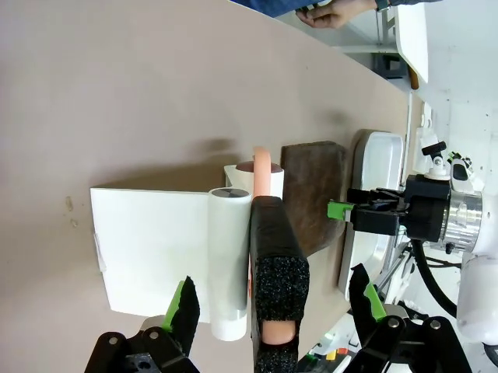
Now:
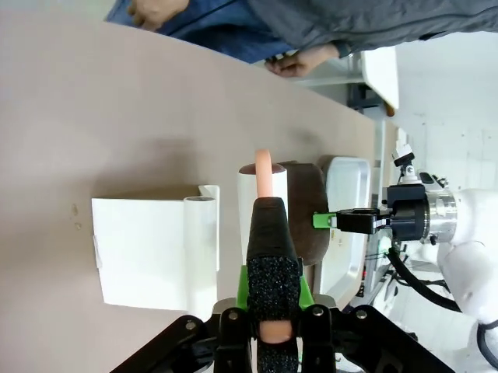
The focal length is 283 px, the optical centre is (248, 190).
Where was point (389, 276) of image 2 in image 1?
[407, 253]
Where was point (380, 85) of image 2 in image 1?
[413, 57]
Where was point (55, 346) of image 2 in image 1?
[57, 357]
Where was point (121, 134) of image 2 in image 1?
[127, 105]
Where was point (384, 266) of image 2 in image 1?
[404, 243]
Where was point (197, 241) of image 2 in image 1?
[225, 247]
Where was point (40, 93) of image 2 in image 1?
[20, 60]
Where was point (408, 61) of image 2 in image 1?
[434, 35]
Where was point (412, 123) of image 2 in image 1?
[437, 98]
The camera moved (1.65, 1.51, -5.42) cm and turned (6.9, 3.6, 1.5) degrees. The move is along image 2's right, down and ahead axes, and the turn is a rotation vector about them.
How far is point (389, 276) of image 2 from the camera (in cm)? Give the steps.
Same point in image 1: (407, 253)
Lens distortion: too large to triangulate
Depth: about 210.3 cm
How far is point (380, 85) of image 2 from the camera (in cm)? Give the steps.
Same point in image 1: (413, 57)
Lens distortion: too large to triangulate
Depth: about 92.1 cm
